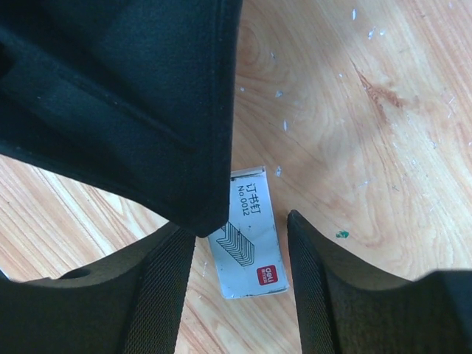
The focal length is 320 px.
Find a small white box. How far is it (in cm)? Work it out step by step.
Pixel: (244, 243)
Endpoints: (209, 241), (275, 228)
Size in pixels = sqrt((275 - 209)^2 + (241 - 228)^2) = 67 px
Real size ≈ 2.9 cm
Depth = focal length * real size / size in pixels = 320 * 2.9 / 67 = 13.9 cm
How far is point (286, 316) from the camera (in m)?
0.163
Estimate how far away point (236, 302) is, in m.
0.162
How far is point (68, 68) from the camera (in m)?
0.060
